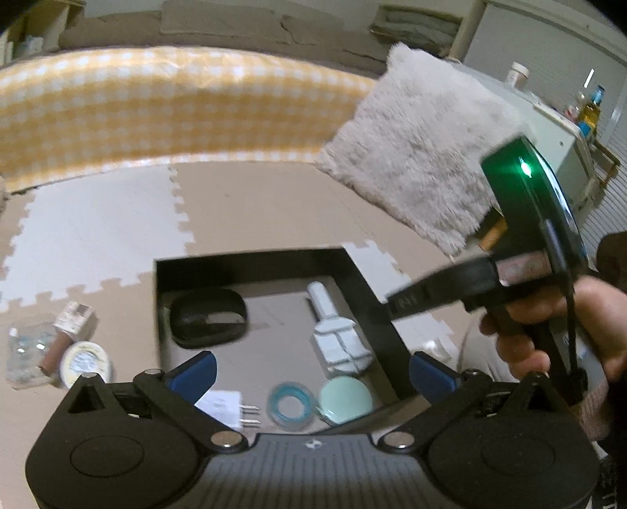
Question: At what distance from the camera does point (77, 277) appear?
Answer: ~26.3 centimeters

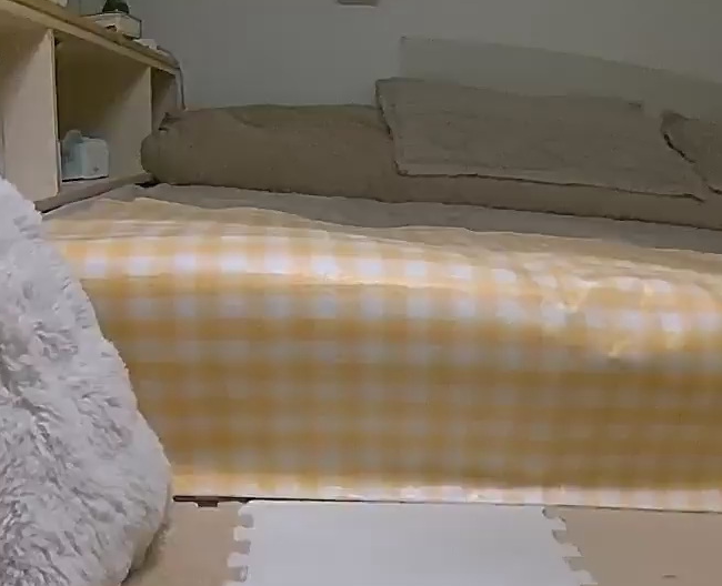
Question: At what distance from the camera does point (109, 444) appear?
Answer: ~57.0 centimeters

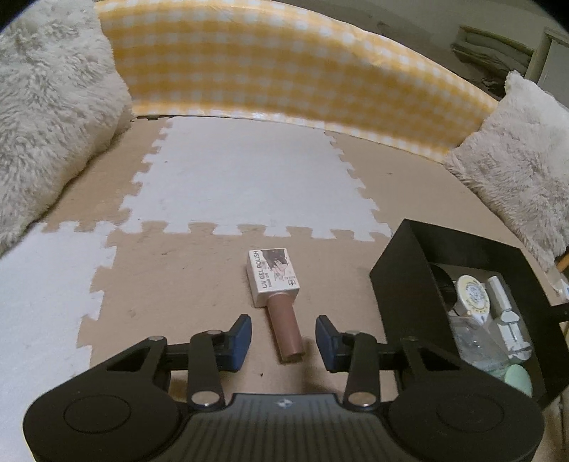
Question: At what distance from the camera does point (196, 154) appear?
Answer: ~31.8 centimeters

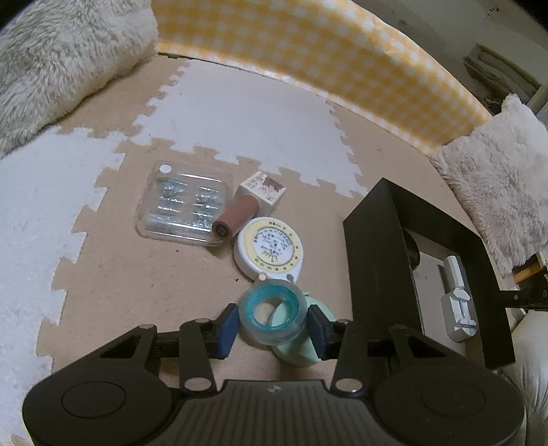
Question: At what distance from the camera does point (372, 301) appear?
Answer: ~18.4 centimeters

